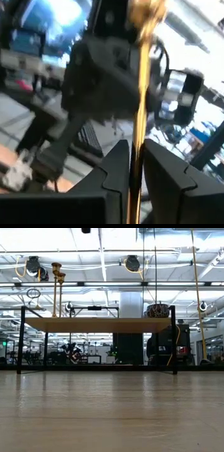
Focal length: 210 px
Q: What's the distance from the claw tips to the candlestick @ (141, 108)? In centimetres, please. Digits only.
A: 2.0
